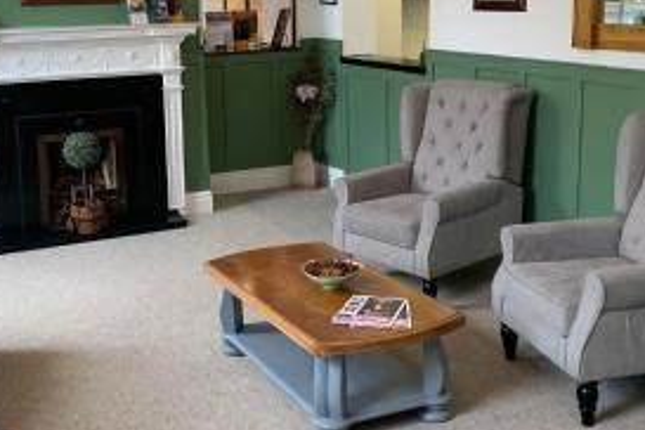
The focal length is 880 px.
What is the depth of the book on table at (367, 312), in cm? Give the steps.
Edge pixels: (332, 316), (412, 321)
True size ≈ 30.1 cm
Size in pixels = √((412 - 332)² + (321 - 316)²) = 80 px
Depth = focal length × true size / size in pixels = 880 × 30.1 / 80 = 331.1 cm
